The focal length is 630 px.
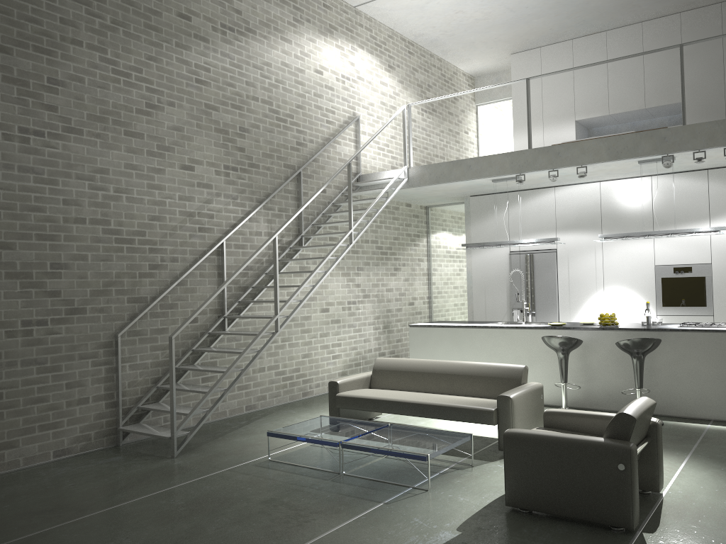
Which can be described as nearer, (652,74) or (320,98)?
(320,98)

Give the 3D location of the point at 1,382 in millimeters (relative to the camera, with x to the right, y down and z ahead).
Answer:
(-3145, 966, 5474)

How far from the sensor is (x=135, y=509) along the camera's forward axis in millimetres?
4472

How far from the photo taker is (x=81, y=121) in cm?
617

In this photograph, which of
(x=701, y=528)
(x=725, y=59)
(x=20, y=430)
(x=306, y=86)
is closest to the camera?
(x=701, y=528)

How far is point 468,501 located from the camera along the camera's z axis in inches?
176

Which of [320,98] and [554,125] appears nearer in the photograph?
[320,98]

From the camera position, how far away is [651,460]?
4454 millimetres

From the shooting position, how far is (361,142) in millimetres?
10045

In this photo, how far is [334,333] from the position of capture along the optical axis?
30.5 ft

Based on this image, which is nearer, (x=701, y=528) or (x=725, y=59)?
(x=701, y=528)

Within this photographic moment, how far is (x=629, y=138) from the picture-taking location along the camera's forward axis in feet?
24.9

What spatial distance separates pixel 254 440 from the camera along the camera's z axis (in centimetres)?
642

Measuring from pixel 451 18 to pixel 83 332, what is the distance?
7.80m

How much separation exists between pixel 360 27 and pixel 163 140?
4588mm

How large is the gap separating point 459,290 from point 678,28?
18.8ft

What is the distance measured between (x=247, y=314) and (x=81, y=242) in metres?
2.34

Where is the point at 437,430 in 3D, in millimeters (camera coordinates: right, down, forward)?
(654, 1386, 5501)

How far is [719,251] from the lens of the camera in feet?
27.4

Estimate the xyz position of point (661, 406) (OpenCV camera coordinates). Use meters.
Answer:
(3.33, 1.51, 7.01)

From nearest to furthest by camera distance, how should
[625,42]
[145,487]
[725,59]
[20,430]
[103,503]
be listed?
[103,503], [145,487], [20,430], [725,59], [625,42]

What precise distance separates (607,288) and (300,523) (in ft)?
21.6

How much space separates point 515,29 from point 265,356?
7.30 m
